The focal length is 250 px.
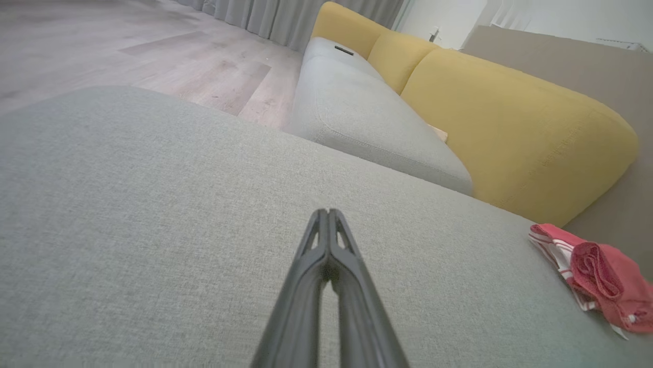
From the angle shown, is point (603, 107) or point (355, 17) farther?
point (355, 17)

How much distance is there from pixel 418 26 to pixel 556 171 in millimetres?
2395

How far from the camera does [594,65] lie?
850 mm

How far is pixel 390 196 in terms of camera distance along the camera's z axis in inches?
14.45

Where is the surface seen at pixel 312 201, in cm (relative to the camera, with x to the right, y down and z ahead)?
(-1.6, 0.7, 28.5)

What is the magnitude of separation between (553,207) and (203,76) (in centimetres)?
173.1

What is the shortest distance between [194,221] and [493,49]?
5.892ft

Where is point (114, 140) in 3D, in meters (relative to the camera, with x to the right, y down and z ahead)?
(-0.220, -0.057, 0.251)

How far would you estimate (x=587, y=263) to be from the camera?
0.340 metres

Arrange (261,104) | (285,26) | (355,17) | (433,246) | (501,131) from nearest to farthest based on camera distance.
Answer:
(433,246) → (501,131) → (261,104) → (355,17) → (285,26)

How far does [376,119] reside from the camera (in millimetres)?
740

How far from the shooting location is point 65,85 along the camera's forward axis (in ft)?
2.865

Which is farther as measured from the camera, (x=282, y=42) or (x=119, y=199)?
(x=282, y=42)

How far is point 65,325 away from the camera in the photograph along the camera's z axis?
12.9 cm

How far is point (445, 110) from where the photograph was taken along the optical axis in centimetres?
111.2

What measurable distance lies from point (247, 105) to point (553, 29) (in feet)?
5.808

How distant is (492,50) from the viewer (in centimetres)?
139.2

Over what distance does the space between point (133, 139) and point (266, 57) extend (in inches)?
99.18

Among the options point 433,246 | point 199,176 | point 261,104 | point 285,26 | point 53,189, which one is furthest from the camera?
point 285,26

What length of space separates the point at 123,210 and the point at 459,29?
2.244 meters

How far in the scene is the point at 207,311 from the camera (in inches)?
6.40

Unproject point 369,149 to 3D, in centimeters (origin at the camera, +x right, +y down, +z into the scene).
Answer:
(11.2, -12.1, 65.8)

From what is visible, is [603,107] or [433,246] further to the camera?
[603,107]
